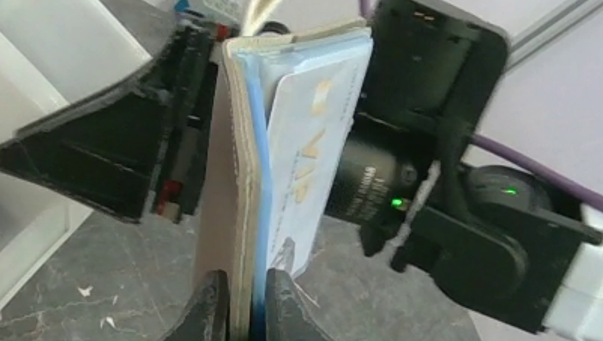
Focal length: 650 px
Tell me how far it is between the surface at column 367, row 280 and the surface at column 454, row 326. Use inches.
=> 6.9 inches.
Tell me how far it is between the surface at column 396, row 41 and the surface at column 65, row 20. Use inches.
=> 10.6 inches.
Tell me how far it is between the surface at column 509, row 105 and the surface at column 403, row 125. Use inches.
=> 27.5 inches.
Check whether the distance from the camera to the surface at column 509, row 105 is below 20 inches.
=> Nope.
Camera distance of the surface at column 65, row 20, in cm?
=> 45.6 centimeters.
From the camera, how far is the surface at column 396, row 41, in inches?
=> 11.7 inches.
